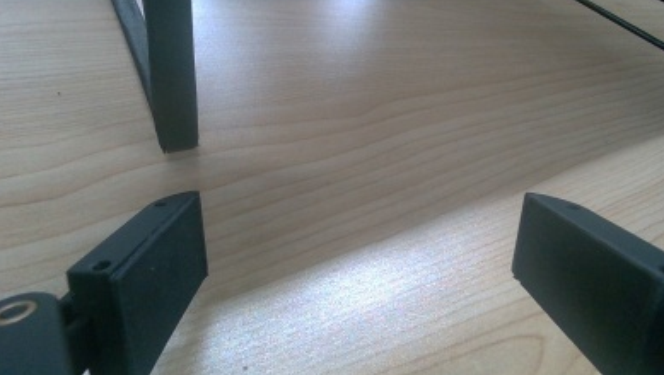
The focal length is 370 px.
[INFO] distance the surface at (424, 24) to the surface at (444, 101): 97mm
[INFO] the black shelf leg near (171, 65) depth (from camera): 115mm
[INFO] camera range to the surface at (379, 116): 192mm
[INFO] closer to camera (the surface at (424, 24) vs the surface at (46, 145)): the surface at (46, 145)
[INFO] sensor-to-surface at (540, 57) distance: 287mm
[INFO] estimated 3D distance, the black shelf leg near (171, 65) to the surface at (540, 57): 280mm
